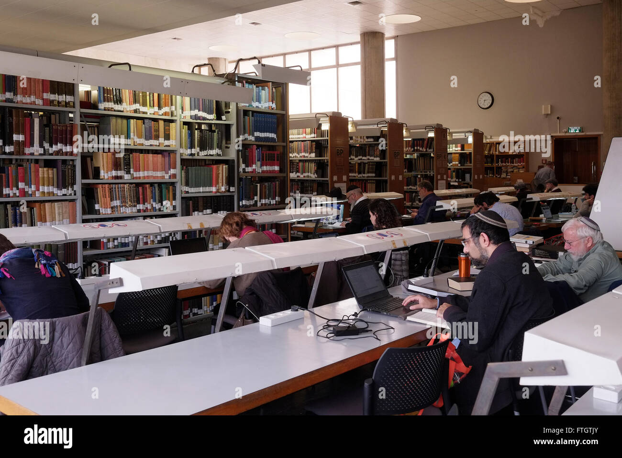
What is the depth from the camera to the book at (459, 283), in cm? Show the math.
Edges: (447, 281), (474, 281)
Actual size across the view ≈ 16.5 cm
Size in pixels = 474 - 447 = 27 px
Focal length ≈ 560 px
Distance = focal length * actual size / size in pixels = 560 * 16.5 / 27 = 342.2 cm
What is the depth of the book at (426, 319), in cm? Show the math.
Edges: (406, 317), (450, 325)
Actual size across the view ≈ 23.1 cm
Size in pixels = sqrt((450 - 406)^2 + (325 - 317)^2) = 45 px
Distance = focal length * actual size / size in pixels = 560 * 23.1 / 45 = 287.5 cm
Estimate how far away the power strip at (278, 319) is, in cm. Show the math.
Edges: (258, 323), (304, 312)
Actual size across the view ≈ 24.3 cm
Size in pixels = sqrt((304 - 258)^2 + (323 - 312)^2) = 47 px
Distance = focal length * actual size / size in pixels = 560 * 24.3 / 47 = 289.5 cm
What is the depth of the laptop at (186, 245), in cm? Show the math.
Edges: (169, 248), (207, 244)
Actual size across the view ≈ 31.8 cm
Size in pixels = sqrt((207 - 169)^2 + (248 - 244)^2) = 38 px
Distance = focal length * actual size / size in pixels = 560 * 31.8 / 38 = 468.6 cm
